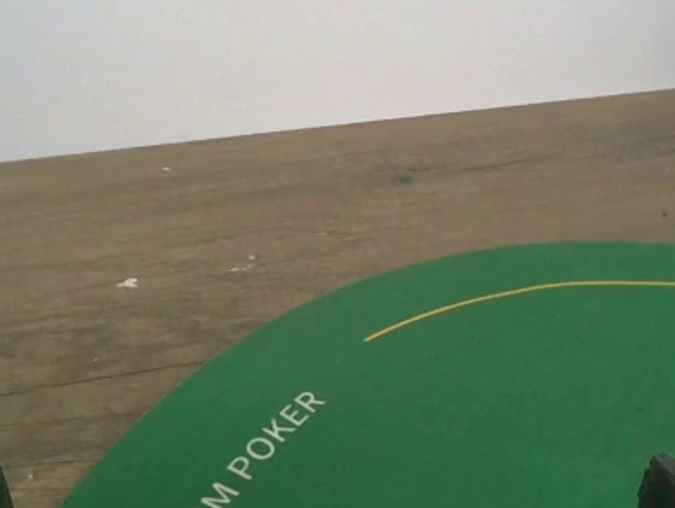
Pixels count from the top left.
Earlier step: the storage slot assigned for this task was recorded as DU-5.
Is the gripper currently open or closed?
The gripper is open.

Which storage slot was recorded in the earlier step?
Slot DU-5

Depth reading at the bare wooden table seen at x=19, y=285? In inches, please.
13.2 inches.

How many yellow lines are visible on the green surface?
One yellow line

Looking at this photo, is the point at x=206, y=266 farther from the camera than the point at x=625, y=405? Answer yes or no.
Yes.

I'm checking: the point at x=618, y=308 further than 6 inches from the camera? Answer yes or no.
Yes.

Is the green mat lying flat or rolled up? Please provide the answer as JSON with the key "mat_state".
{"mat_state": "flat"}

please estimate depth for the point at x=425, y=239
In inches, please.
14.4 inches.

